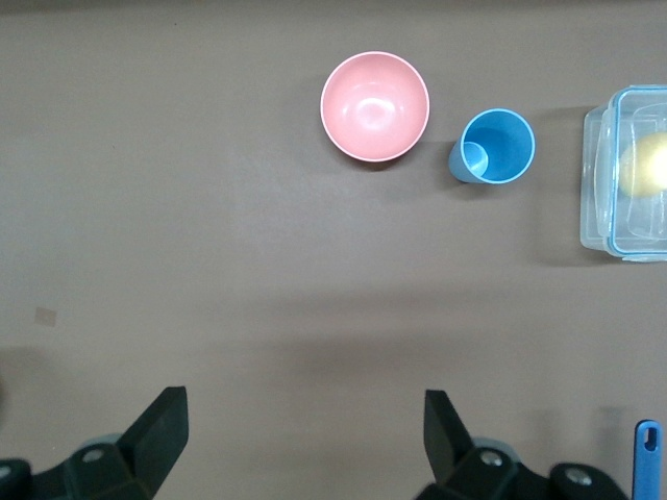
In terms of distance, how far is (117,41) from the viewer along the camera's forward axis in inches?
21.52

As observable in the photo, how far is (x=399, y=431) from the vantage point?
57.1 cm

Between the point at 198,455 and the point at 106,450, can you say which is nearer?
the point at 106,450

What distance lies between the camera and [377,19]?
1.775 ft

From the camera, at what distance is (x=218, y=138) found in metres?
0.55

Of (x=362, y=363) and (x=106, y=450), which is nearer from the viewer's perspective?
(x=106, y=450)

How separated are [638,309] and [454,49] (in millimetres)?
442

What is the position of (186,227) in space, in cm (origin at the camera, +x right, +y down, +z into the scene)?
(-20.8, -3.3, 55.9)

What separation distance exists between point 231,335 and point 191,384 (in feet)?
0.30

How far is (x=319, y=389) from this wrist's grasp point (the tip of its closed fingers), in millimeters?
427

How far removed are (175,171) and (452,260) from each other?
40.2 centimetres

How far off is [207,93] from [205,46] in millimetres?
63

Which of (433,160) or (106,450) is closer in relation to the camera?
(106,450)

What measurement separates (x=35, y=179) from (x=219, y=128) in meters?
0.27

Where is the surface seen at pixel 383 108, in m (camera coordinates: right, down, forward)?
(0.063, -0.191, 0.538)

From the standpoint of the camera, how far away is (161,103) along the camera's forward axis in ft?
1.81

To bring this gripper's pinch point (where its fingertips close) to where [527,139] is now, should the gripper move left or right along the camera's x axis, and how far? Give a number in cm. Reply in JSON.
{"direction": "right", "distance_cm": 22.9}

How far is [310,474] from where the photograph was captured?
1.890 ft

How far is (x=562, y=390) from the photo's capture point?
0.56m

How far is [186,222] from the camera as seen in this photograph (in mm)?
559

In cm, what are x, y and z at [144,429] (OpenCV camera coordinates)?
(-5.7, 5.3, 11.9)

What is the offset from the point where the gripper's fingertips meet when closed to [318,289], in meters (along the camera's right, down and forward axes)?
(-0.014, -0.008, 0.398)

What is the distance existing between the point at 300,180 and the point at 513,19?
14.19 inches

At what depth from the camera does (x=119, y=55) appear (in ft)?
1.80

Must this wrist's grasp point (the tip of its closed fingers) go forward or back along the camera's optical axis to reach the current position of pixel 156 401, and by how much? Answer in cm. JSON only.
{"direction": "back", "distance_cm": 2.8}
